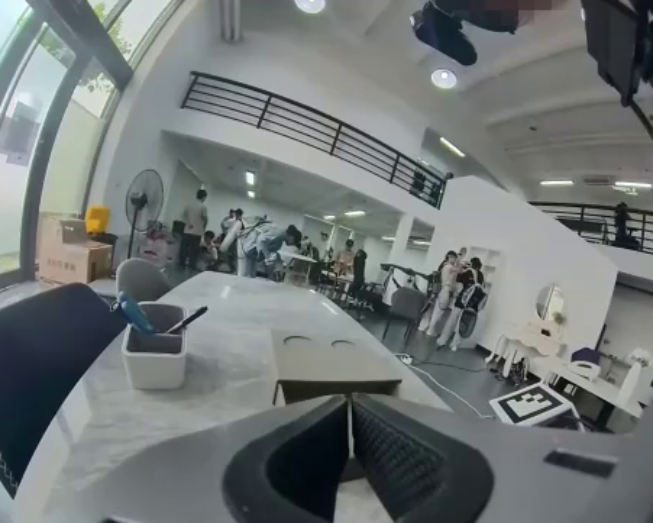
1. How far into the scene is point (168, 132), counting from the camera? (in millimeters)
Looks like 3279 millimeters.
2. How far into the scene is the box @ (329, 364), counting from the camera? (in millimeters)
Looks like 374 millimeters.
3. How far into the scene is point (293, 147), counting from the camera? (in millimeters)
Looks like 3841 millimeters.
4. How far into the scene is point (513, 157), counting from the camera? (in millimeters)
Looks like 5320 millimeters.
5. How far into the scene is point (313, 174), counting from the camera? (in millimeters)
Looks like 4035 millimeters.
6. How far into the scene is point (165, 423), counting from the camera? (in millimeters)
Looks like 192 millimeters.
